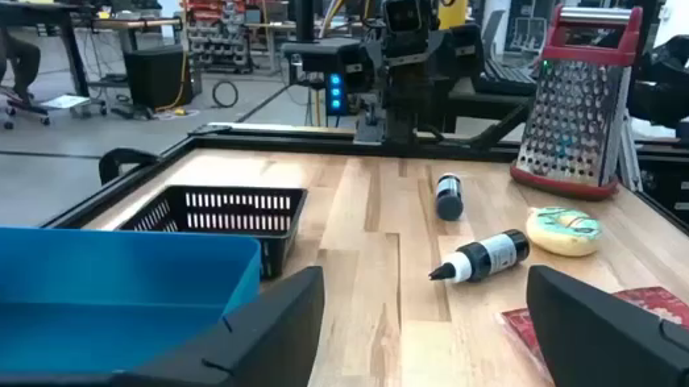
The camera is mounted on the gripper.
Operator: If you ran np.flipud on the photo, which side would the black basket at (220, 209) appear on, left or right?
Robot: Left.
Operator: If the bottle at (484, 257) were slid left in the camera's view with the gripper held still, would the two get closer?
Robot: Yes.
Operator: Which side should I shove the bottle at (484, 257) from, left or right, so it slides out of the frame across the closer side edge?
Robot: Left.
